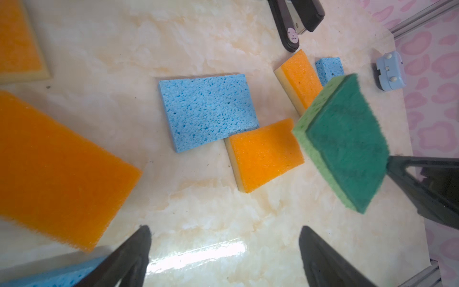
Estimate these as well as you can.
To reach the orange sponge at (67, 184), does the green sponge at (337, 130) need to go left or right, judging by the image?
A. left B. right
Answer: A
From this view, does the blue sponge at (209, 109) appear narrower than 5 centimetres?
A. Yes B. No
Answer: B
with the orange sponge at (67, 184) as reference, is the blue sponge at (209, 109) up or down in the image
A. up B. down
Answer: A
